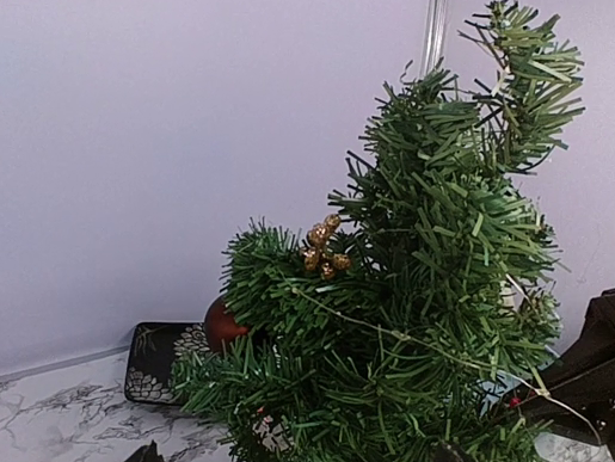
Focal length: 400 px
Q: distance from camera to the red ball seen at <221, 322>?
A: approx. 23.5 cm
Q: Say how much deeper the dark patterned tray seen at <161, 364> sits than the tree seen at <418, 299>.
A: approx. 39.7 cm
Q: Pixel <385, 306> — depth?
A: approx. 17.8 cm
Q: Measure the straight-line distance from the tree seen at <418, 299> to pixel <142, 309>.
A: approx. 57.1 cm
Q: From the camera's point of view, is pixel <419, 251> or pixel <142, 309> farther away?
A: pixel <142, 309>
